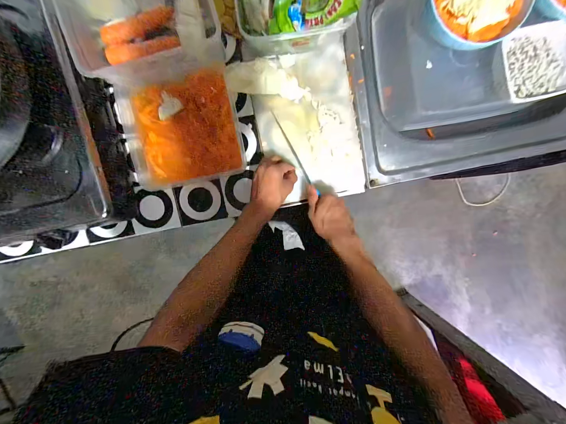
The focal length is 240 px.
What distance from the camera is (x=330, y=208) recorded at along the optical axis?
439 mm

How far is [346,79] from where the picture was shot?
0.476 metres

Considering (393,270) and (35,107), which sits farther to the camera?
(393,270)

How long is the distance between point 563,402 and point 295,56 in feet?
8.440

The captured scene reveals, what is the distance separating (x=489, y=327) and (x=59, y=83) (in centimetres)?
212.2

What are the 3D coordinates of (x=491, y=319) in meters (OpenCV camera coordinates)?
(1.245, 0.640, 1.432)

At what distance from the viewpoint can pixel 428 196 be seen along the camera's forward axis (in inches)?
49.79

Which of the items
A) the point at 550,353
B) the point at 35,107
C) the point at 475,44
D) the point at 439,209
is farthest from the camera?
the point at 550,353

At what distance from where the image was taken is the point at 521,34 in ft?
1.301

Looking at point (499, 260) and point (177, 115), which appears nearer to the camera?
point (177, 115)

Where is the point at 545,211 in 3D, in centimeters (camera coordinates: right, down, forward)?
(133.6, -0.1, 122.2)

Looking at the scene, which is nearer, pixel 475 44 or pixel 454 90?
pixel 475 44

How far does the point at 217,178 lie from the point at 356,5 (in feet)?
1.184

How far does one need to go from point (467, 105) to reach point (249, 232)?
479 millimetres

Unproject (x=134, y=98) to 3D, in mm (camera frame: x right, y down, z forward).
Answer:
(-267, -205, 431)

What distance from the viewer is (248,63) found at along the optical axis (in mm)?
460

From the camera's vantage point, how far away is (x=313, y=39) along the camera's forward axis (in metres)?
0.448

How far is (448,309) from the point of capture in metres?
1.430

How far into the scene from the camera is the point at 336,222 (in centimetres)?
42.4

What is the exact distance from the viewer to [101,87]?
17.51 inches

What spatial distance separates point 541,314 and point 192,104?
6.782 feet

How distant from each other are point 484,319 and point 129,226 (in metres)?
1.890

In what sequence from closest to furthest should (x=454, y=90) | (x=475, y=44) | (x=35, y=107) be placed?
(x=35, y=107) < (x=475, y=44) < (x=454, y=90)
